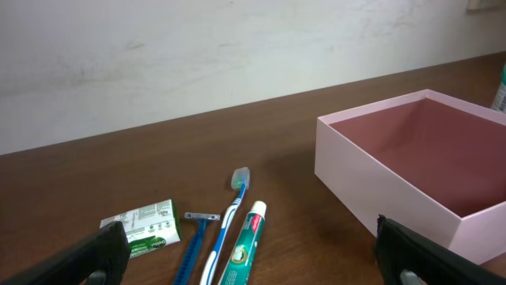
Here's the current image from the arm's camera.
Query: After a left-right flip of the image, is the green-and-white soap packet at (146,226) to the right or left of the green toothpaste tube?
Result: right
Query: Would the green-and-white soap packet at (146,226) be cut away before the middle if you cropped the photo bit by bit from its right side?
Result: no
